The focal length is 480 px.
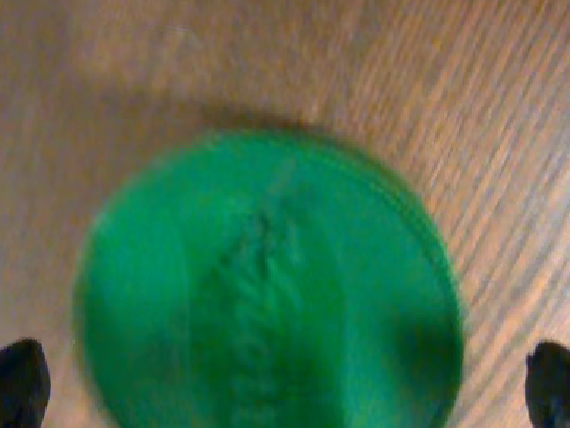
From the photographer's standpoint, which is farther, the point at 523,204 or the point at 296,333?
the point at 523,204

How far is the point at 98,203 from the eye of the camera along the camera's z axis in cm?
16.9

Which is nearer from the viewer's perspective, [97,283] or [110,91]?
[97,283]

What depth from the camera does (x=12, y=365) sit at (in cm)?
8.5

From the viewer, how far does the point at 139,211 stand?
0.250ft

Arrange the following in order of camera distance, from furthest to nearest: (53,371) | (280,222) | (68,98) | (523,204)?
(53,371), (68,98), (523,204), (280,222)

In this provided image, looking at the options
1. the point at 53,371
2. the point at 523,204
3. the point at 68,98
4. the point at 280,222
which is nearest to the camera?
the point at 280,222

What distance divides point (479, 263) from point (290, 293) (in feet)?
0.301

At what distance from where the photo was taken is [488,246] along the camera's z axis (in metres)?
0.145

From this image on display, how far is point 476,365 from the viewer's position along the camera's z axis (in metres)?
0.152

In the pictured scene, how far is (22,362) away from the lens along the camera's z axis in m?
0.088

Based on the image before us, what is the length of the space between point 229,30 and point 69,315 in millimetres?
120

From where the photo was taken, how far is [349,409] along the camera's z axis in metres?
0.077

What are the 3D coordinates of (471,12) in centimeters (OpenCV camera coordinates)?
(5.3, -5.8, 13.4)

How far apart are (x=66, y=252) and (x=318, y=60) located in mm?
114

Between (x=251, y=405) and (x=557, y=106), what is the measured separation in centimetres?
11.7

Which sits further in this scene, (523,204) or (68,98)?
(68,98)

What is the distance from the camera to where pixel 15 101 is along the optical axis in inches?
6.62

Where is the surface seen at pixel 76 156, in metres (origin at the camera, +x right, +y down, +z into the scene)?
(-0.074, -0.021, 0.167)

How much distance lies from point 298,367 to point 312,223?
0.023 m

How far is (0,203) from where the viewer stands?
17.7cm

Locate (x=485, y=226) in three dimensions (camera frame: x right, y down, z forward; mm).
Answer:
(60, 4, 144)
